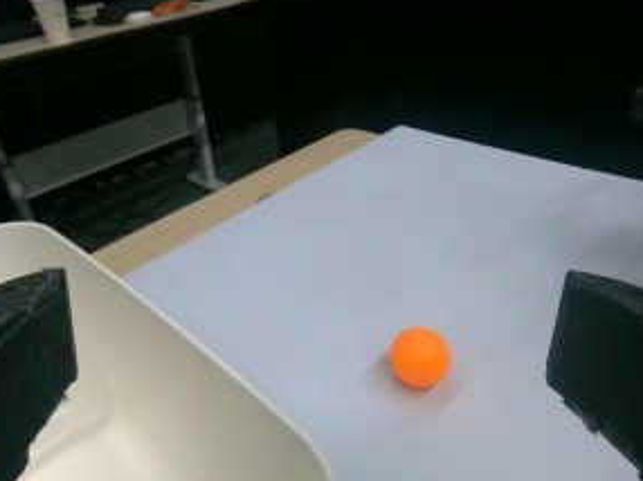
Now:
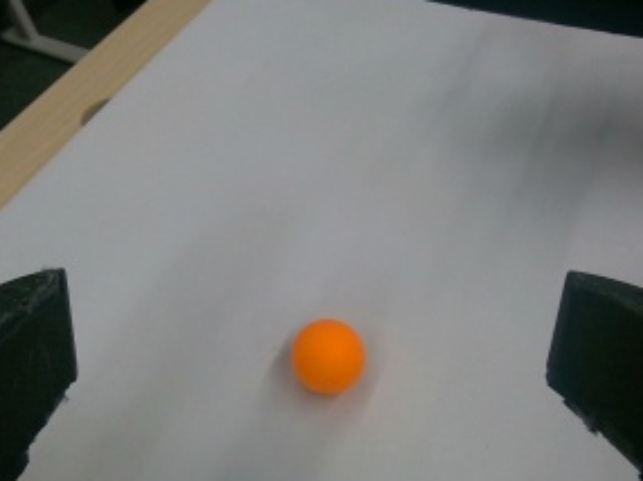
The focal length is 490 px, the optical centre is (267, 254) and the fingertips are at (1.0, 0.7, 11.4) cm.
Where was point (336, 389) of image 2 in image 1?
[425, 384]
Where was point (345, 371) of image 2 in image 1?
[432, 367]
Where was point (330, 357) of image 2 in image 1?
[420, 354]
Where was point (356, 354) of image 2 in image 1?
[443, 354]
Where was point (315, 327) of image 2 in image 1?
[411, 331]
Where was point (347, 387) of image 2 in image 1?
[434, 383]
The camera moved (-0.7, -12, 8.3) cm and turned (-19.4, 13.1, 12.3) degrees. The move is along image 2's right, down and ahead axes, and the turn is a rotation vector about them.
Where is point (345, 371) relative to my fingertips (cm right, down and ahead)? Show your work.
Same point in image 1: (432, 367)
Lens distortion: small
With the camera's turn undone = (432, 367) rotated by (19.4, -13.1, -12.3) degrees = (315, 174)
Disparity in y = 174 − 371 = -197 px
Pixels from centre = 174 − 254 = -80 px
Depth = (focal length × move down − pixels from centre × move ahead) ÷ disparity = (490 × (-12) − (-80) × 8.3) ÷ (-197) = (-5880 − (-664)) ÷ (-197) = -5216 ÷ (-197) = 26.5 cm
Right of the camera = (x − centre x) × depth ÷ focal length = (345 − 267) × 26.5 ÷ 490 = 4.2 cm
Down from the camera = (y − centre y) × depth ÷ focal length = (371 − 254) × 26.5 ÷ 490 = 6.3 cm
Offset = (right, down, depth) − fingertips = (4.2, 6.3, 26.5) − (1.0, 0.7, 11.4) = (3.2, 5.6, 15.1) cm
Between the fingers? no
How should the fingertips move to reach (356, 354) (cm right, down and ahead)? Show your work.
Same point in image 1: (443, 354)
Lens distortion: small
With the camera's turn undone = (443, 354) rotated by (19.4, -13.1, -12.3) degrees = (323, 160)
Disparity in y = 160 − 354 = -194 px
Pixels from centre = 160 − 254 = -94 px
Depth = (focal length × move down − pixels from centre × move ahead) ÷ disparity = (490 × (-12) − (-94) × 8.3) ÷ (-194) = (-5880 − (-780.2)) ÷ (-194) = -5099.8 ÷ (-194) = 26.3 cm
Right of the camera = (x − centre x) × depth ÷ focal length = (356 − 267) × 26.3 ÷ 490 = 4.8 cm
Down from the camera = (y − centre y) × depth ÷ focal length = (354 − 254) × 26.3 ÷ 490 = 5.4 cm
Offset = (right, down, depth) − fingertips = (4.8, 5.4, 26.3) − (1.0, 0.7, 11.4) = (3.8, 4.7, 14.9) cm
Between the fingers? no
